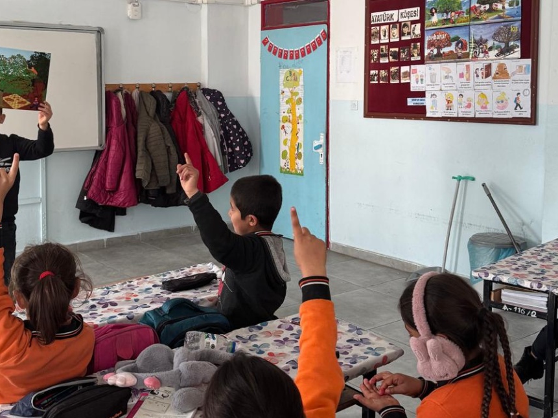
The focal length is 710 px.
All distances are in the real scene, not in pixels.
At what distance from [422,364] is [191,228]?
17.3 ft

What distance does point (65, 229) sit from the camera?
6.04 metres

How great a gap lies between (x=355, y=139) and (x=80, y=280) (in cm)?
404

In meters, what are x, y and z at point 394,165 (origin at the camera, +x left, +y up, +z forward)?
(-0.88, 0.33, 5.49)

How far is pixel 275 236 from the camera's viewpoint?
254 centimetres

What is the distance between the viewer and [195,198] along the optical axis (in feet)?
7.20

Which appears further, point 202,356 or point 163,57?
point 163,57

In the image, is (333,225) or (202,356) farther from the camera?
(333,225)

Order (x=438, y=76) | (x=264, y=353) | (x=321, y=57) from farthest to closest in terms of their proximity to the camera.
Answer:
1. (x=321, y=57)
2. (x=438, y=76)
3. (x=264, y=353)

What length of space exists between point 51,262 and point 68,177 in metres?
4.29

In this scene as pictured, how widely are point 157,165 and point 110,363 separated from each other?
4.21 meters

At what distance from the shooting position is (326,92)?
19.6 feet

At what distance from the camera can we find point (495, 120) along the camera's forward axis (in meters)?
4.73

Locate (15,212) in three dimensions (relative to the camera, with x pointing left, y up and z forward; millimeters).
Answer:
(1363, -18, 3643)

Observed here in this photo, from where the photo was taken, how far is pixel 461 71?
487 centimetres

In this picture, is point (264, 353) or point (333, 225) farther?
point (333, 225)

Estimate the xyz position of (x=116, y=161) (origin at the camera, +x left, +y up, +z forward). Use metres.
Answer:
(1.37, 0.40, 5.95)

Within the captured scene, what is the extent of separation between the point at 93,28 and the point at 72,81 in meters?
0.50

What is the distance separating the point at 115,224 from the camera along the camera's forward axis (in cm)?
631

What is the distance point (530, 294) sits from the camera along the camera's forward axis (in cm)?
307

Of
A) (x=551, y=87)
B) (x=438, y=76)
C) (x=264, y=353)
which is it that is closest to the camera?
(x=264, y=353)

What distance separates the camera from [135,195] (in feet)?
20.0

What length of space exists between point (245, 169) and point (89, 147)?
1635 mm
